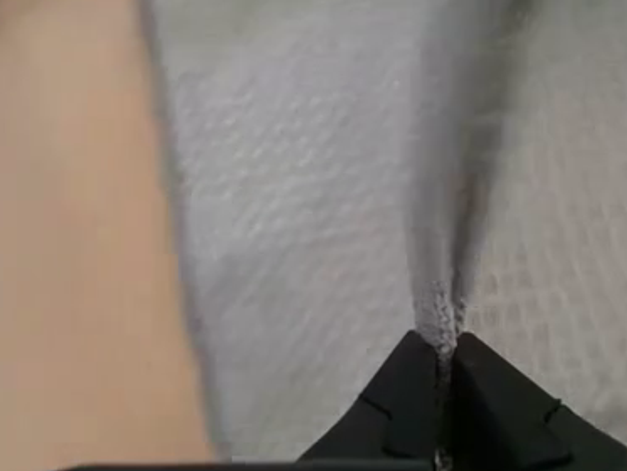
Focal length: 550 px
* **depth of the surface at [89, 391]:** 197 millimetres
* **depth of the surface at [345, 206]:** 186 millimetres
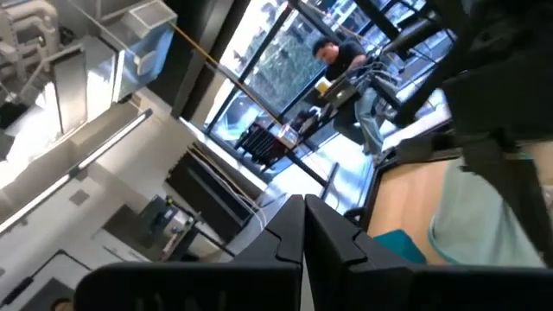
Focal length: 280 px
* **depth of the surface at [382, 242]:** 521 millimetres
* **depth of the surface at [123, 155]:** 4326 millimetres
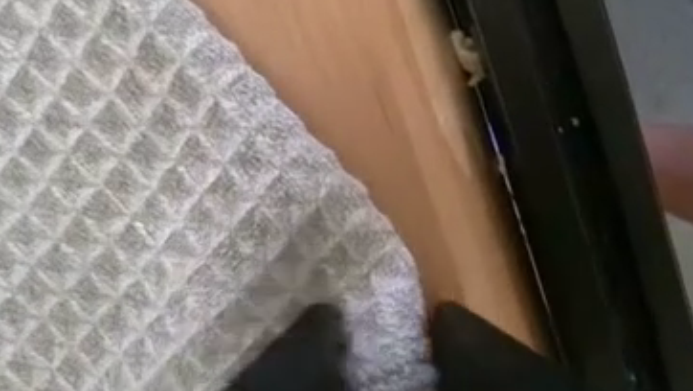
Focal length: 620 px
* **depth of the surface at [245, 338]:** 111 millimetres
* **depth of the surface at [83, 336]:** 115 millimetres
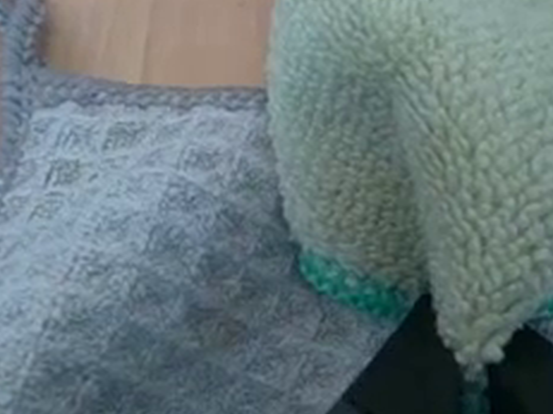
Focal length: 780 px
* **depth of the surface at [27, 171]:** 114 millimetres
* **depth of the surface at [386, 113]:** 99 millimetres
